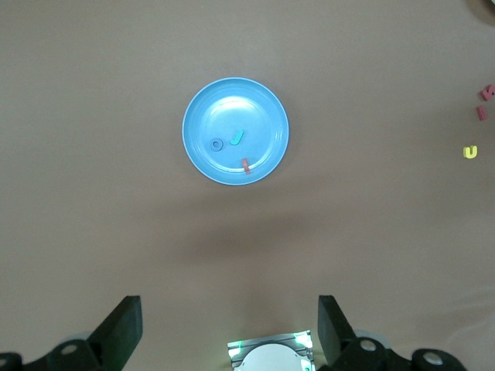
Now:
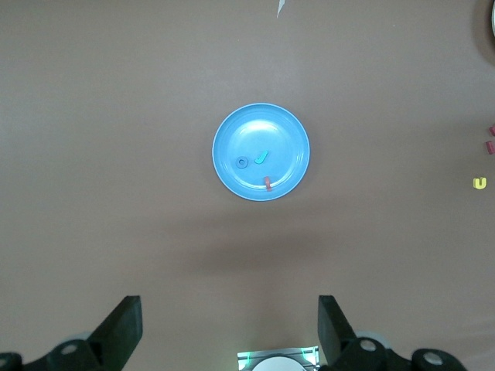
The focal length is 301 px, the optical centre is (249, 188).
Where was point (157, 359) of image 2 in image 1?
[144, 355]
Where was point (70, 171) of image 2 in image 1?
[29, 165]
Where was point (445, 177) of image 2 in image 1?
[434, 147]
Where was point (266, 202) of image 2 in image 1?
[245, 185]
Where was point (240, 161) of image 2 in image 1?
[215, 143]
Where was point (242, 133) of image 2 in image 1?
[214, 112]
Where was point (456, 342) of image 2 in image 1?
[449, 315]
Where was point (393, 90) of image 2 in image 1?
[376, 55]
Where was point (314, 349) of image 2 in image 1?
[306, 333]
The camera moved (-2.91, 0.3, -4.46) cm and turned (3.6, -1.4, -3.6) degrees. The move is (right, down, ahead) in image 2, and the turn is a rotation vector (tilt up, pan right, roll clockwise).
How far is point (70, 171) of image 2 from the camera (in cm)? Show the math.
In image 1: (29, 165)
Lens distortion: small
Corrected for the turn = (29, 165) rotated by (-3.6, 1.4, 3.6) degrees = (42, 171)
Shift in x = 42 − 70 = -28 px
Pixels from centre = 42 − 249 = -207 px
Depth = (focal length × move right − pixels from centre × move ahead) / shift = (301 × (-2.91) − (-207) × (-4.46)) / (-28) = (-875.91 − 923.22) / (-28) = -1799.13 / (-28) = 64.3 cm
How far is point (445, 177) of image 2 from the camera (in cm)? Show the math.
In image 1: (434, 147)
Lens distortion: small
Corrected for the turn = (434, 147) rotated by (-3.6, 1.4, 3.6) degrees = (445, 178)
Shift in y = 178 − 177 = 1 px, too small to triangulate
Depth ≈ 64.3 cm
